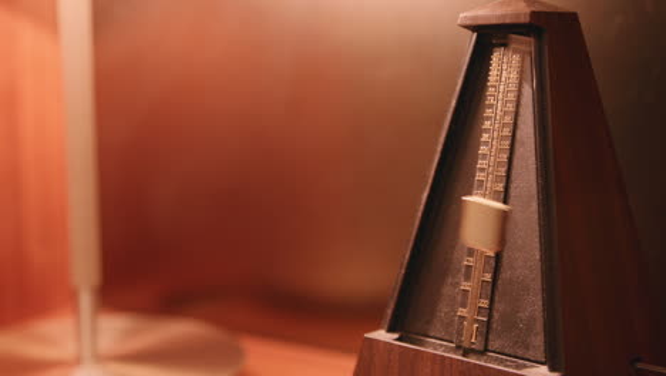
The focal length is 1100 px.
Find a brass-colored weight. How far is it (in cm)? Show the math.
Location: (483, 224)
Endpoints: (478, 197), (488, 251)
Apparent size = √((488 - 478)² + (251 - 197)²) = 55 px
Actual size ≈ 2.5 cm
Distance = focal length · actual size / apparent size = 1100 · 2.5 / 55 = 50.0 cm
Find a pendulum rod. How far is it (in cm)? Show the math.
Location: (490, 188)
Endpoints: (470, 348), (507, 46)
Apparent size = √((507 - 470)² + (348 - 46)²) = 304 px
Actual size ≈ 14.5 cm
Distance = focal length · actual size / apparent size = 1100 · 14.5 / 304 = 52.5 cm
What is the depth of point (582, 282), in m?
0.51
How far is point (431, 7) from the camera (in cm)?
65.8
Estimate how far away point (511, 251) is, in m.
0.52
